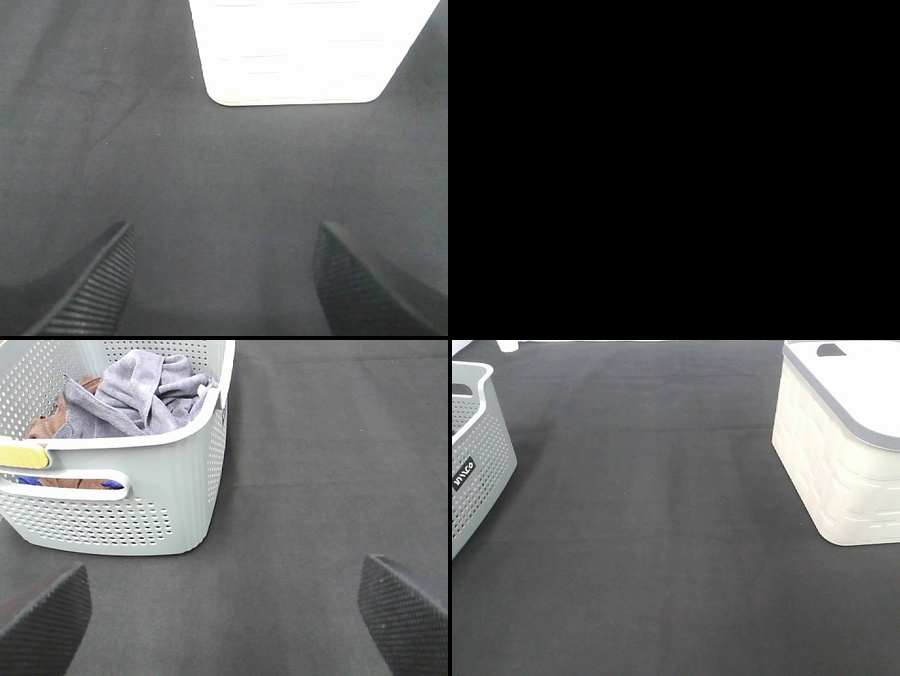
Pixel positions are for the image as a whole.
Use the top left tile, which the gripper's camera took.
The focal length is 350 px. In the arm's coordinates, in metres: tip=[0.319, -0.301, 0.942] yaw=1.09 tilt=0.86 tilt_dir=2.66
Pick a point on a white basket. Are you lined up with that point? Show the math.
White basket: pixel (309, 55)
Where the gripper would land if lowered straight down: (218, 308)
Gap right in the image ~ 0.089 m
Gap up in the image ~ 0.226 m
Image right, in the arm's axes = (cos(yaw), sin(yaw)) = (cos(1.09), sin(1.09)) = (0.462, 0.887)
Image up, in the arm's axes = (-sin(yaw), cos(yaw)) = (-0.887, 0.462)
Move = gap right * image right + gap up * image up = 0.089 * (0.462, 0.887) + 0.226 * (-0.887, 0.462) = (-0.159, 0.183) m
New position = tip + move = (0.319, -0.301) + (-0.159, 0.183) = (0.160, -0.118) m
Distance to move = sqrt((-0.159)**2 + 0.183**2) = 0.242 m
Lined up (within 0.02 m)? 0.242 >= 0.02, so no
